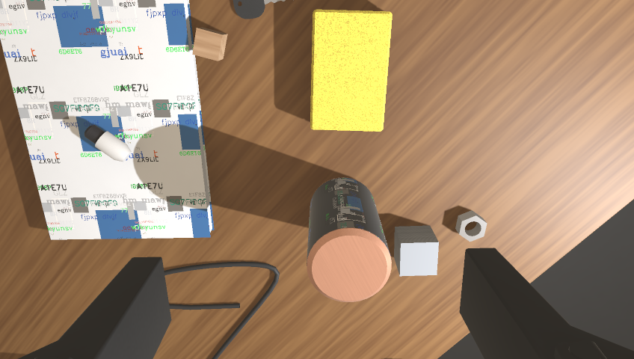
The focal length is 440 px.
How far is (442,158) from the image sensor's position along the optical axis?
1.431 ft

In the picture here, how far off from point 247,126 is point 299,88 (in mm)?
63

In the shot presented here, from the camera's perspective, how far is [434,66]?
0.406m

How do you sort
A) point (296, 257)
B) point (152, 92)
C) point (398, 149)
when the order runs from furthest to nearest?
point (296, 257)
point (398, 149)
point (152, 92)

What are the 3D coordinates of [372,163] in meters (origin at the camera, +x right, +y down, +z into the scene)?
(0.055, -0.016, 0.438)

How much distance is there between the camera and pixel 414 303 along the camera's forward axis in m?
0.494

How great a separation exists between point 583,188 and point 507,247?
0.095 metres

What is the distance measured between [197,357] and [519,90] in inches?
17.95

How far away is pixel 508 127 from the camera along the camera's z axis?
42.5 centimetres

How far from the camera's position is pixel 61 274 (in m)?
0.484

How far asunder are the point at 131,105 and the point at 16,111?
0.121m

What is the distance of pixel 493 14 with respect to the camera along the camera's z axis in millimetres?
391

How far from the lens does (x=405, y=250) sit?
430mm

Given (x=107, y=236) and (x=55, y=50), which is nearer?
(x=55, y=50)

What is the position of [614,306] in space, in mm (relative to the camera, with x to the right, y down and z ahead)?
(1008, 430, 1498)

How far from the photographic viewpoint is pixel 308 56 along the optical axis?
40.4cm
